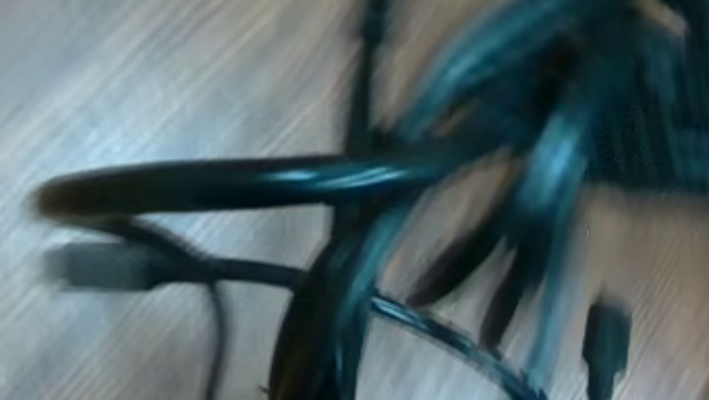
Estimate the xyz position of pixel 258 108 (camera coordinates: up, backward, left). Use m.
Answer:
(0.043, -0.320, 0.046)

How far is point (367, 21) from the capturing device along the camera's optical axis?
34.3cm

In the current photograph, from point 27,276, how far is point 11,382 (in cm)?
4.4

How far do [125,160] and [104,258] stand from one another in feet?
0.147

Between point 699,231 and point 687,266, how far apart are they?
0.071 feet

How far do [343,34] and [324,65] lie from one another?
0.020 m

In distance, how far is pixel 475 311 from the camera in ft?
1.083

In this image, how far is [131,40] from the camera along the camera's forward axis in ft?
1.015

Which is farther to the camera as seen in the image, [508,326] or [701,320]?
[701,320]

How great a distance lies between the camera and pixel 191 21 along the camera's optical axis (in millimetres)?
319

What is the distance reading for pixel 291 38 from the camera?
33.1 cm

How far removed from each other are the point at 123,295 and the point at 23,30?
5.04 inches

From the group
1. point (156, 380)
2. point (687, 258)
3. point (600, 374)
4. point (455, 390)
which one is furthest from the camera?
point (687, 258)

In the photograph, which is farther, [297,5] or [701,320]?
[701,320]

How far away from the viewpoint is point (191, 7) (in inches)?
12.59

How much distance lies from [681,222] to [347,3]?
0.215 m

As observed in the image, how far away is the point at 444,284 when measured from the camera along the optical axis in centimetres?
31.5

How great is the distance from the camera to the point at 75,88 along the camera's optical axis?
29.9 cm

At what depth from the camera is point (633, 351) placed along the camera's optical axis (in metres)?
0.352

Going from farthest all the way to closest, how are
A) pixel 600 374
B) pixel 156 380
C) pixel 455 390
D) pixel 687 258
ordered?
pixel 687 258
pixel 600 374
pixel 455 390
pixel 156 380

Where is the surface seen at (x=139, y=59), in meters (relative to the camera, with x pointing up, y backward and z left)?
(0.065, -0.309, 0.100)

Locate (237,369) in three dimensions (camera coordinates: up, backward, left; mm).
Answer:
(-76, -299, 53)

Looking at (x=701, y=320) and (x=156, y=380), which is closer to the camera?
(x=156, y=380)
